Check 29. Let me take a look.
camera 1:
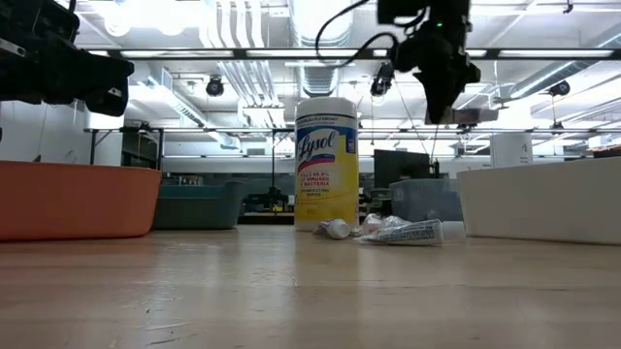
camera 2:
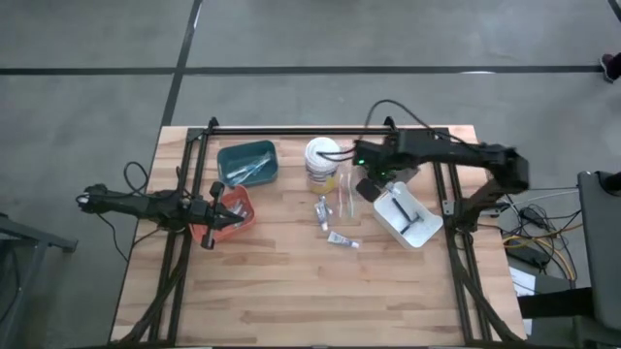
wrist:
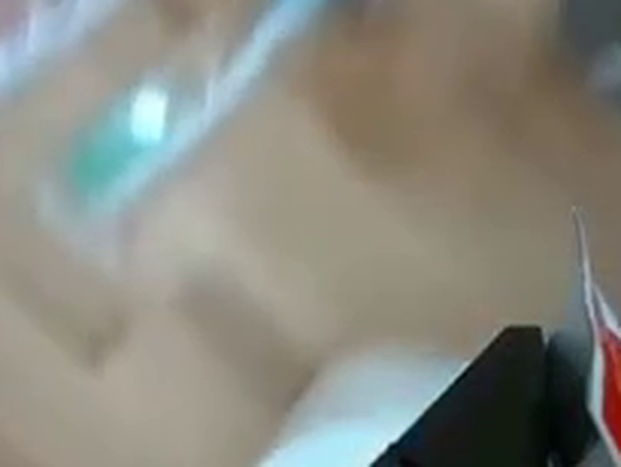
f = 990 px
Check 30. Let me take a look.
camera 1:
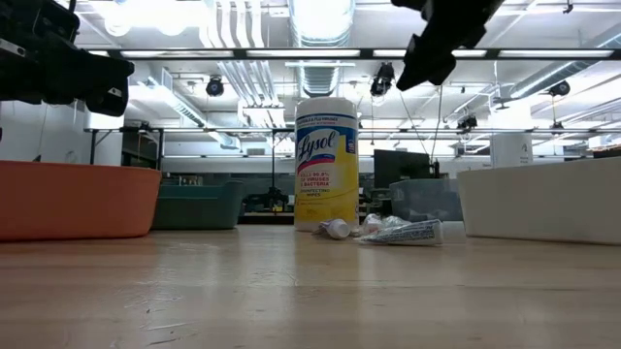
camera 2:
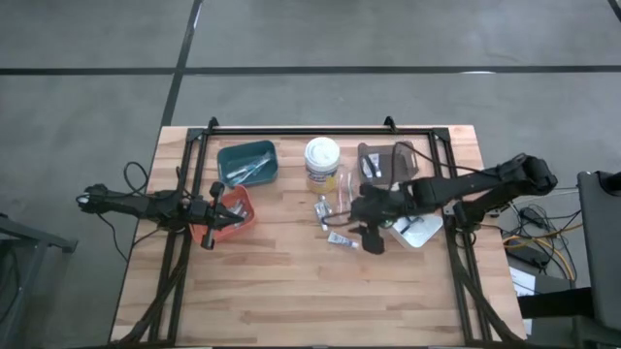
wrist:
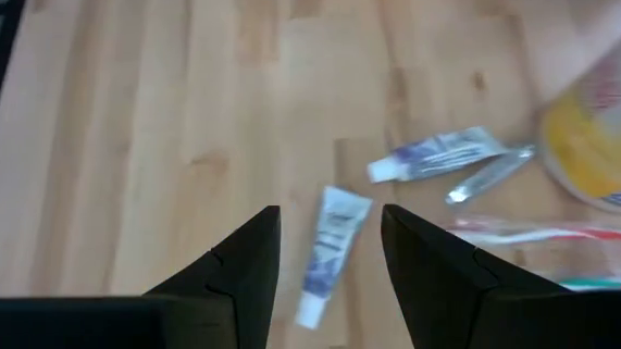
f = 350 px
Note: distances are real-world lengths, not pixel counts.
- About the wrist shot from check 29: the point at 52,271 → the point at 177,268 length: 32 millimetres
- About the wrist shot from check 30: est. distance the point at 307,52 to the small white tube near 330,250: 178 millimetres
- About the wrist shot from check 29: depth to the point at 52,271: 278 millimetres
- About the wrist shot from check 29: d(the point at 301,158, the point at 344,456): 96 millimetres
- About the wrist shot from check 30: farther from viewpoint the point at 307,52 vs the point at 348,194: the point at 307,52
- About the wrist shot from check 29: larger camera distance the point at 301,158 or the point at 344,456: the point at 301,158
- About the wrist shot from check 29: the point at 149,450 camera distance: 284 millimetres
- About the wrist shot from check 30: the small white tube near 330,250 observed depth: 261 millimetres
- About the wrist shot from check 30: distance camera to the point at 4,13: 359 millimetres
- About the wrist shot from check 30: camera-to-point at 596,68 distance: 218 millimetres
